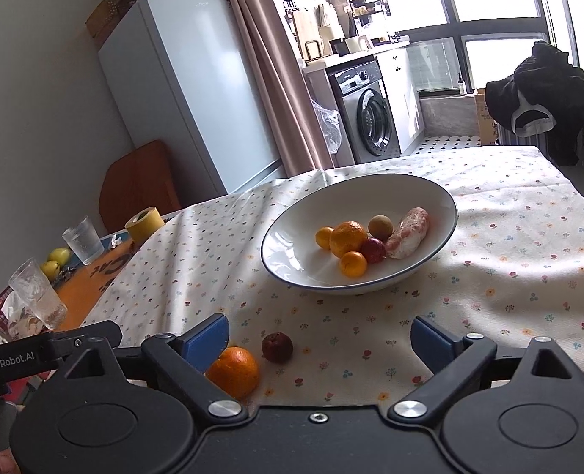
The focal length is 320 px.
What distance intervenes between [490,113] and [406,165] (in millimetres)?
777

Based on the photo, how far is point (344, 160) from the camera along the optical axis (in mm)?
1673

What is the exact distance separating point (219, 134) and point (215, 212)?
595mm

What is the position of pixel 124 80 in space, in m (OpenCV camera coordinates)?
(-0.720, -0.656, 1.076)

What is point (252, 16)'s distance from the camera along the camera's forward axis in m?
1.05

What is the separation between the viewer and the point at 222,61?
41.02 inches

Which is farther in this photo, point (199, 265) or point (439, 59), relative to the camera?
point (439, 59)

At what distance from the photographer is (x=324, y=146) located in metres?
1.38

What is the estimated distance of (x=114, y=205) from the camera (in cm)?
121.0

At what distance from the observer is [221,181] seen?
110.8cm

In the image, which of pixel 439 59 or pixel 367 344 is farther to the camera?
pixel 439 59

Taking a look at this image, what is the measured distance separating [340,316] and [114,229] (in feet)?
4.17

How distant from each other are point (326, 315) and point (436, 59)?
282.8cm

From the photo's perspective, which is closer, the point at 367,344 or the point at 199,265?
the point at 367,344

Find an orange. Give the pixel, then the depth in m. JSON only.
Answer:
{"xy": [233, 371], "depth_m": 0.218}

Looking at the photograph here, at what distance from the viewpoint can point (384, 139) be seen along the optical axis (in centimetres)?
194.0

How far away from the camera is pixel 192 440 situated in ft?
0.15

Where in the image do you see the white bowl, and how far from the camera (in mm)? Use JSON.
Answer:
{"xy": [305, 274], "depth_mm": 319}

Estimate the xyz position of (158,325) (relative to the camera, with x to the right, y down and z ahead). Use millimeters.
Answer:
(-163, 105, 346)
